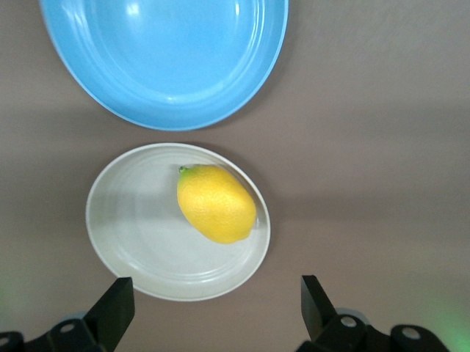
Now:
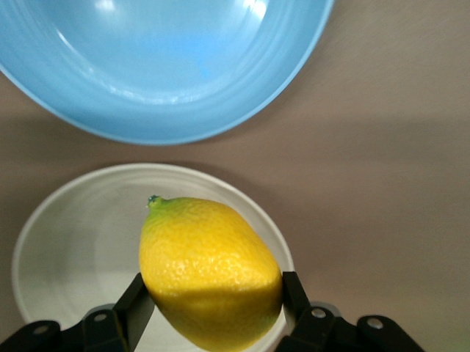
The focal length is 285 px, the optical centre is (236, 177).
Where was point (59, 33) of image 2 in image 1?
[109, 55]
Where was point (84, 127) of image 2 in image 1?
[128, 120]
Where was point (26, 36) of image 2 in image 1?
[91, 61]
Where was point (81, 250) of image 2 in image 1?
[125, 203]
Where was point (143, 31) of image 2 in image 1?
[164, 53]
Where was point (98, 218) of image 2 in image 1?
[136, 181]
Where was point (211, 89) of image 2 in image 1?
[211, 91]
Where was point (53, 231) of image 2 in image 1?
[108, 189]
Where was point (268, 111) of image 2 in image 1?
[252, 105]
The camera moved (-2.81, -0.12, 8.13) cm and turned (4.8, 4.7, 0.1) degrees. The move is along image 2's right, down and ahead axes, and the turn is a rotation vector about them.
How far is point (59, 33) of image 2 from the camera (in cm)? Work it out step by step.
Same point in image 1: (109, 55)
Lens distortion: small
With the camera's turn undone = (109, 55) rotated by (-4.8, -4.7, -0.1) degrees = (84, 78)
Disparity in y = 78 − 33 = 45 px
Pixels from centre = 78 − 177 = -99 px
Depth = (focal length × move down − pixels from centre × move ahead) ÷ disparity = (285 × (-0.12) − (-99) × 8.13) ÷ 45 = (-34.2 − (-804.87)) ÷ 45 = 770.67 ÷ 45 = 17.1 cm
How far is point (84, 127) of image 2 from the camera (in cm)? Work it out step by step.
Same point in image 1: (128, 120)
Lens distortion: small
With the camera's turn undone = (128, 120) rotated by (-4.8, -4.7, -0.1) degrees = (102, 143)
Disparity in x = 102 − 84 = 18 px
Pixels from centre = 102 − 236 = -134 px
Depth = (focal length × move right − pixels from centre × move ahead) ÷ disparity = (285 × (-2.81) − (-134) × 8.13) ÷ 18 = (-800.85 − (-1089.42)) ÷ 18 = 288.57 ÷ 18 = 16.0 cm
